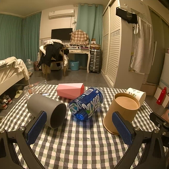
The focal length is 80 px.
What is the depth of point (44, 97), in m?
0.203
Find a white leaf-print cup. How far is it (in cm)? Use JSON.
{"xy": [135, 94], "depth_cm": 26.4}
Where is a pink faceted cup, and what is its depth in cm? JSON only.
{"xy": [70, 90], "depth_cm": 28.6}
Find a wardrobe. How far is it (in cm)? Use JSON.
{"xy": [114, 51], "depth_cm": 134.4}
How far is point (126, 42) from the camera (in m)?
0.918
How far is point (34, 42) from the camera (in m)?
2.470
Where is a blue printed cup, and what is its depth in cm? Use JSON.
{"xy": [87, 104], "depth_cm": 19.6}
